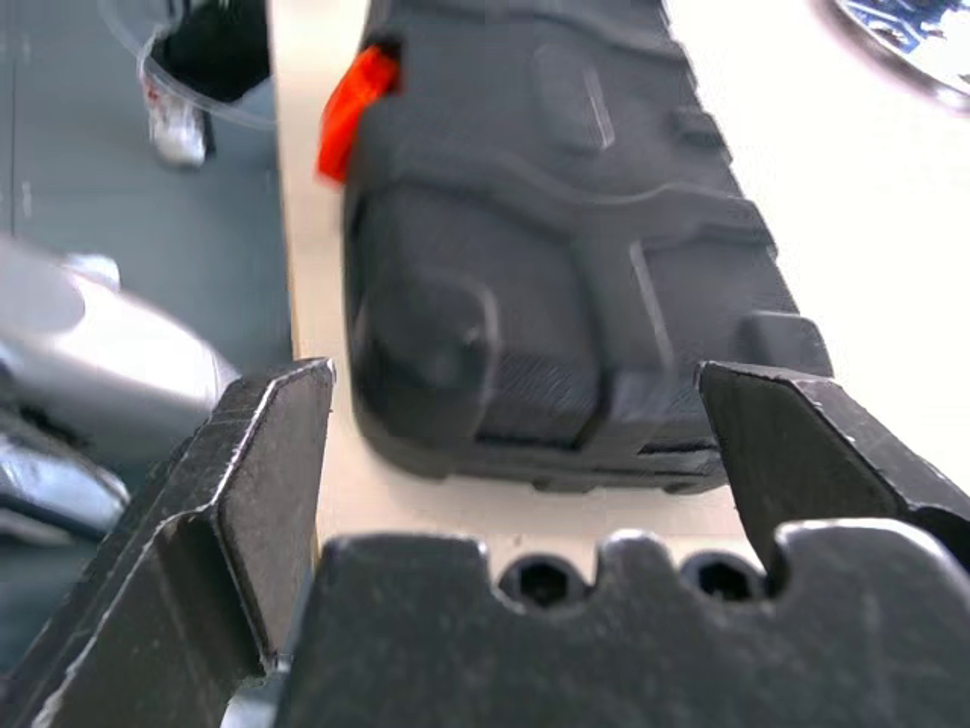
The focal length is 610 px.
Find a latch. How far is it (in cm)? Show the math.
Location: (352, 109)
Endpoints: (318, 174), (383, 52)
Span in the image = sqrt((383 - 318)**2 + (174 - 52)**2) = 138 px
Real span ~ 5.1 cm
Depth = focal length * real span / span in the image = 610 * 5.1 / 138 = 22.5 cm
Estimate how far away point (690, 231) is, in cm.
21.0
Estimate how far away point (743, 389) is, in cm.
9.1
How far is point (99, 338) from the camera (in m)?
0.341
